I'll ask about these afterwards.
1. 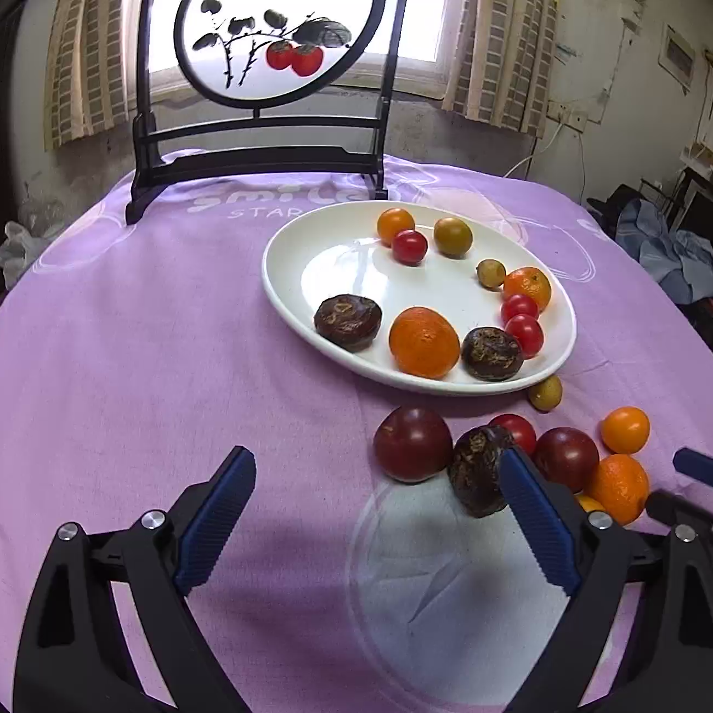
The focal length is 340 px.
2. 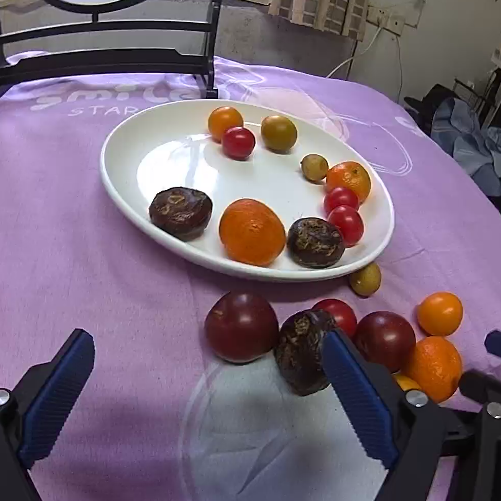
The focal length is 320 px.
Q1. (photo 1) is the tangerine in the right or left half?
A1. right

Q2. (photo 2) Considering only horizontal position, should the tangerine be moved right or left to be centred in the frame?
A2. left

